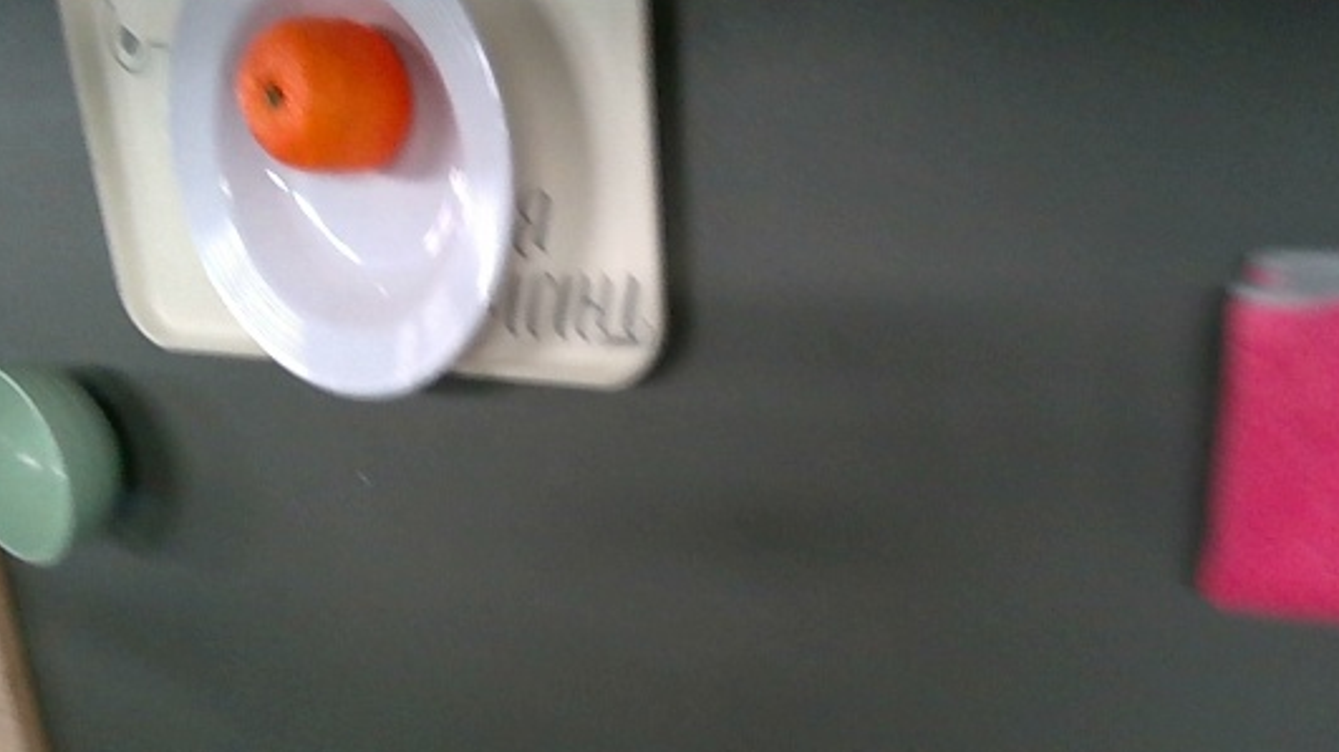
To keep the part of the plate near (387,283) in the shot while discarding one half, left or right, which half goes? Answer in JSON. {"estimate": "right"}
Which edge of the photo, right or left, is the plate near (387,283) farther from? Answer in JSON. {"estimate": "right"}
Which vertical rule-of-thirds line is the orange near (321,92) farther from: right or left? Answer in JSON. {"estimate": "right"}
